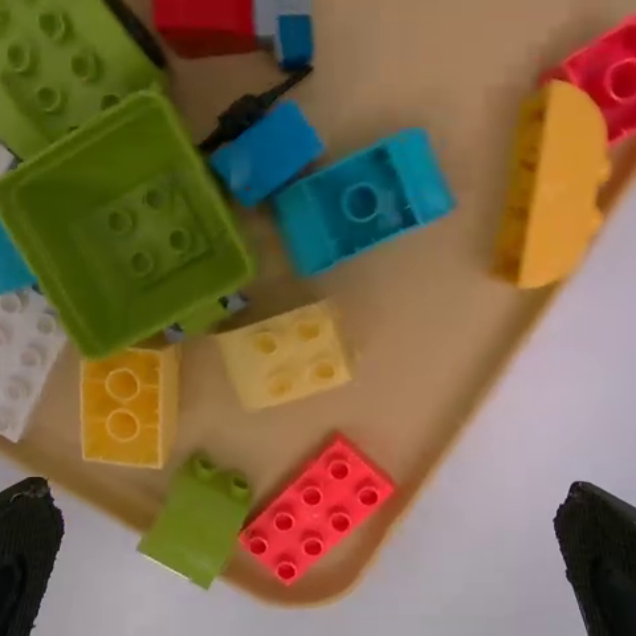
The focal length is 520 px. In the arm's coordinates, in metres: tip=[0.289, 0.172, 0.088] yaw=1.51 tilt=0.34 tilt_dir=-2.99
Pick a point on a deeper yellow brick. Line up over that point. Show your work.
Deeper yellow brick: at (130, 404)
Going straight down, the gripper lands at: (326, 383)
Offset right in the picture ≈ -0.076 m
Offset up in the picture ≈ -0.010 m
Picture right, in the arm's axes = (cos(yaw), sin(yaw)) = (cos(1.51), sin(1.51)) = (0.061, 0.998)
Picture up, in the arm's axes = (-sin(yaw), cos(yaw)) = (-0.998, 0.061)
Move = offset right * picture right + offset up * picture up = -0.076 * (0.061, 0.998) + (-0.010) * (-0.998, 0.061) = (0.005, -0.076) m
Target = tip + move = (0.289, 0.172) + (0.005, -0.076) = (0.294, 0.096) m
Distance to move = sqrt(0.005^2 + (-0.076)^2) = 0.076 m
Already lined up (within 0.02 m)? 0.076 >= 0.02, so no
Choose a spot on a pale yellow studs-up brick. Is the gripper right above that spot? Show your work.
Pale yellow studs-up brick: at (284, 357)
Going straight down, the gripper lands at: (326, 383)
Offset right in the picture ≈ -0.016 m
Offset up in the picture ≈ 0.010 m
Picture right, in the arm's axes = (cos(yaw), sin(yaw)) = (cos(1.51), sin(1.51)) = (0.061, 0.998)
Picture up, in the arm's axes = (-sin(yaw), cos(yaw)) = (-0.998, 0.061)
Move = offset right * picture right + offset up * picture up = -0.016 * (0.061, 0.998) + 0.010 * (-0.998, 0.061) = (-0.011, -0.015) m
Target = tip + move = (0.289, 0.172) + (-0.011, -0.015) = (0.278, 0.157) m
Distance to move = sqrt((-0.011)^2 + (-0.015)^2) = 0.019 m
Lined up (within 0.02 m)? 0.019 < 0.02, so yes
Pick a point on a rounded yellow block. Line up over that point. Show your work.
Rounded yellow block: at (563, 186)
Going straight down, the gripper lands at: (326, 383)
Offset right in the picture ≈ 0.075 m
Offset up in the picture ≈ 0.069 m
Picture right, in the arm's axes = (cos(yaw), sin(yaw)) = (cos(1.51), sin(1.51)) = (0.061, 0.998)
Picture up, in the arm's axes = (-sin(yaw), cos(yaw)) = (-0.998, 0.061)
Move = offset right * picture right + offset up * picture up = 0.075 * (0.061, 0.998) + 0.069 * (-0.998, 0.061) = (-0.064, 0.079) m
Target = tip + move = (0.289, 0.172) + (-0.064, 0.079) = (0.225, 0.251) m
Distance to move = sqrt((-0.064)^2 + 0.079^2) = 0.102 m
Already lined up (within 0.02 m)? 0.102 >= 0.02, so no
